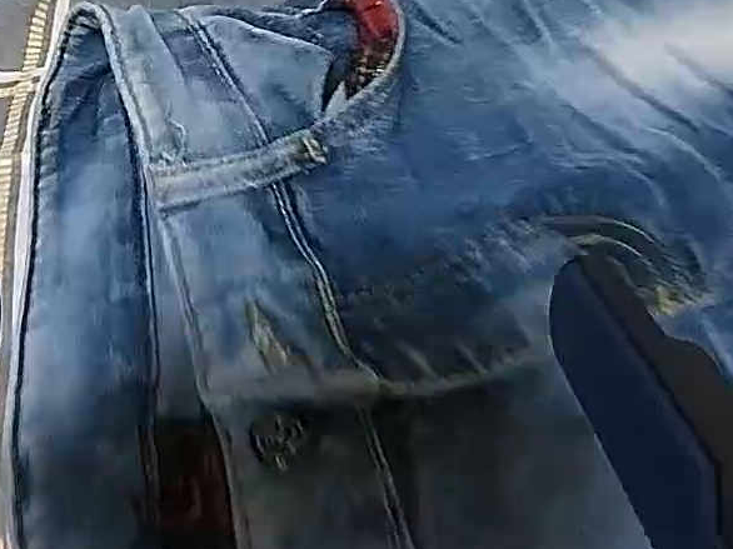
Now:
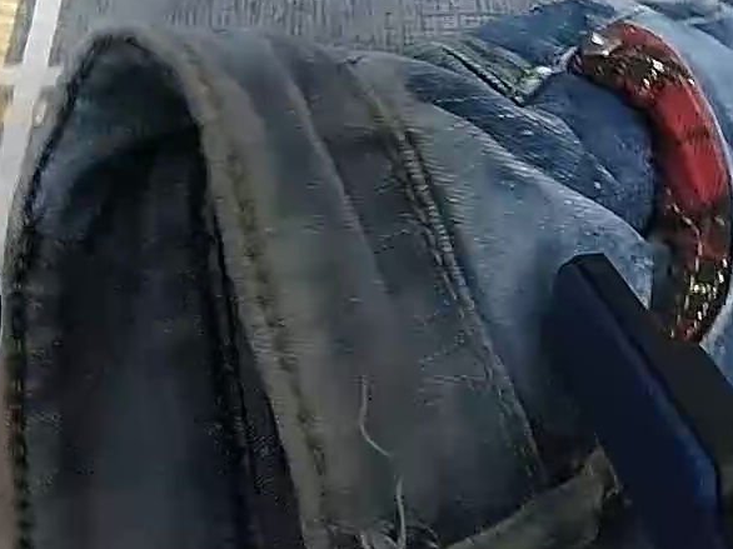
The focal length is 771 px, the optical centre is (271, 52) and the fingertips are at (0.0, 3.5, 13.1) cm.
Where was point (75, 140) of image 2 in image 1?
[64, 72]
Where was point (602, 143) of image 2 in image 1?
[319, 24]
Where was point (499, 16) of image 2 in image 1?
out of view
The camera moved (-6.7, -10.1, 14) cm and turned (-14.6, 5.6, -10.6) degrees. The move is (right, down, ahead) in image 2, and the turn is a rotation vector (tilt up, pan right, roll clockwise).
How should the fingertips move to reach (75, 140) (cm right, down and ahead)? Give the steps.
Same point in image 1: (64, 72)
Lens distortion: small
Without the rotation = (64, 72) rotated by (14.6, -5.6, 10.6) degrees = (-9, -178)
Parallax in y = -178 - 140 = -318 px
Pixels from centre = -178 - 52 = -230 px
Depth = (focal length × move down - pixels from centre × move ahead) / parallax = (771 × (-10.1) - (-230) × 14) / (-318) = (-7787.1 - (-3220)) / (-318) = -4567.1 / (-318) = 14.4 cm
Right of the camera ≈ -3.8 cm
Down from the camera ≈ 1.7 cm
From the fingertips = (right, down, depth) - fingertips = (-3.8, 1.7, 14.4) - (0.0, 3.5, 13.1) = (-3.8, -1.8, 1.3) cm
Would the fingertips close on that exact spot? no
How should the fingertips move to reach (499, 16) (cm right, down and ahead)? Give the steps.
Same point in image 1: out of view, so can't triangulate
Estimated depth ≈ 19.8 cm
Right of the camera ≈ 6.0 cm
Down from the camera ≈ -1.0 cm
From the fingertips = (right, down, depth) - fingertips = (6.0, -1.0, 19.8) - (0.0, 3.5, 13.1) = (6.0, -4.5, 6.7) cm
Would the fingertips close on that exact spot? no
